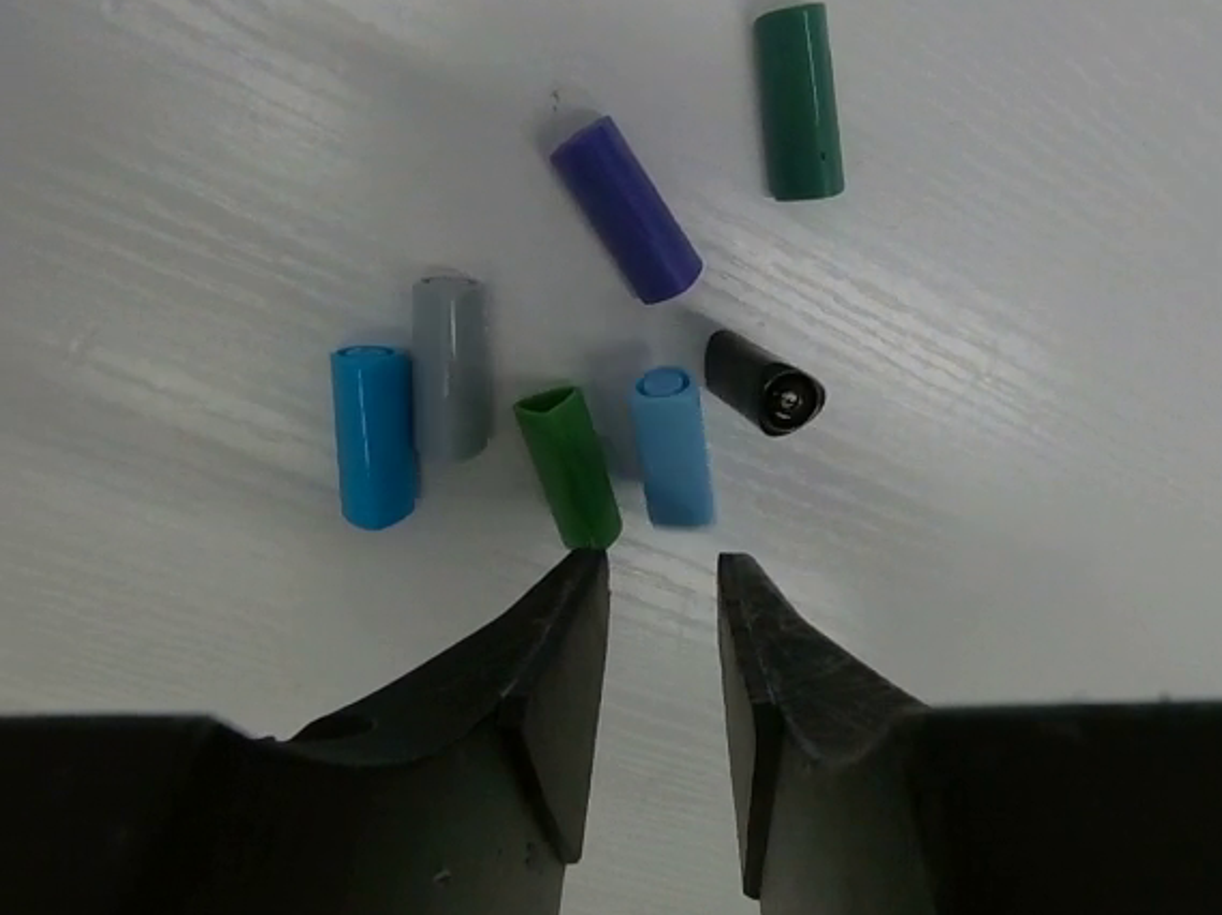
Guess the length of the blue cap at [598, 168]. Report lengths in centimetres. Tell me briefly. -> My estimate is 3.0 cm.
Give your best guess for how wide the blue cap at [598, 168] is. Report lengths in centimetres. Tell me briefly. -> Approximately 1.2 cm.
